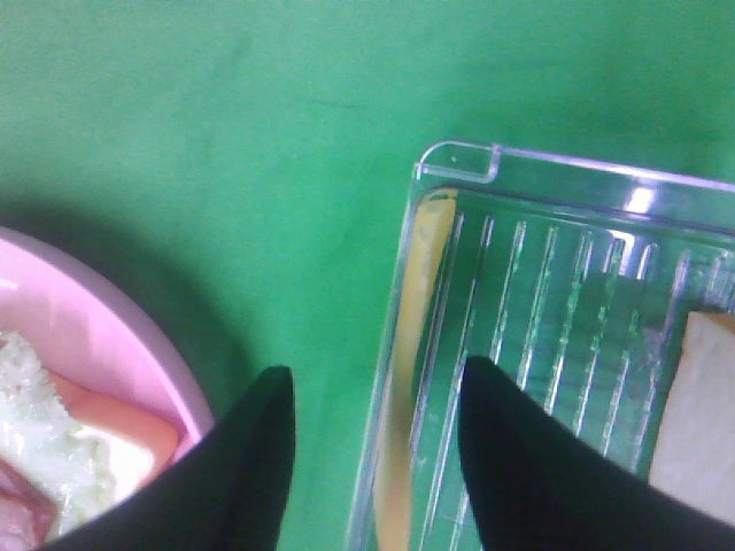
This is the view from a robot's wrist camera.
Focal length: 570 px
Seen from the camera, which is farther off, pixel x=592, y=185 or pixel x=467, y=436? Pixel x=592, y=185
Estimate the distance that separates pixel x=592, y=185 and pixel x=103, y=163. 170 mm
Compute the depth of pixel x=103, y=163 in camera coordinates. 206 mm
Give me the range from the camera to pixel x=102, y=441. 195 mm
What is the distance between pixel x=467, y=436 and pixel x=733, y=243, measured point to point? 136 mm
How far off is pixel x=312, y=33 from whoever took this picture? 194 mm
What's the depth to pixel x=356, y=261? 204 mm
How far away from the viewer does pixel x=733, y=243 sit? 193 mm
